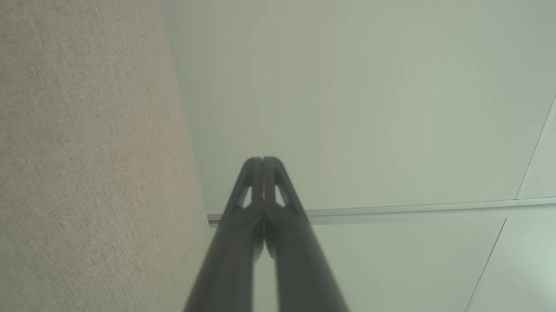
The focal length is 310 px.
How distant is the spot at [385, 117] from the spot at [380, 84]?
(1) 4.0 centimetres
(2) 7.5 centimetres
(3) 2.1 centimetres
2
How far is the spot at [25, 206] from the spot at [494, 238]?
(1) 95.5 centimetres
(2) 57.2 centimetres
1
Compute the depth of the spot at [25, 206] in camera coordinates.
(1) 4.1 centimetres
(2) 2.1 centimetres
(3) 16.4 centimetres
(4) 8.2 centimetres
3
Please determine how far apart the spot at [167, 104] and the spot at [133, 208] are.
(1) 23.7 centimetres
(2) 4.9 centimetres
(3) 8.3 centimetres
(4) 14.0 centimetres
4
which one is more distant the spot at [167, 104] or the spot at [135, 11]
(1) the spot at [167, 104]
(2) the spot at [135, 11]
1
